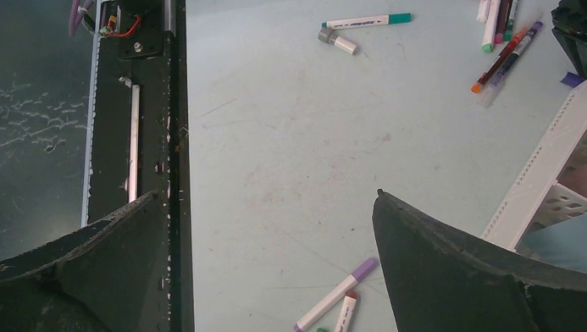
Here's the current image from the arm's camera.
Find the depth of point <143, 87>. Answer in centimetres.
52.9 centimetres
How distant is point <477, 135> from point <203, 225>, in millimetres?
368 millimetres
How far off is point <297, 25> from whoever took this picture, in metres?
0.533 metres
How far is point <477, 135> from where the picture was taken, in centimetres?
47.1 centimetres
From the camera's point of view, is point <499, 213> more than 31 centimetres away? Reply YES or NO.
YES
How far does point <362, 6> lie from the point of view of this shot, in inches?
20.9 inches
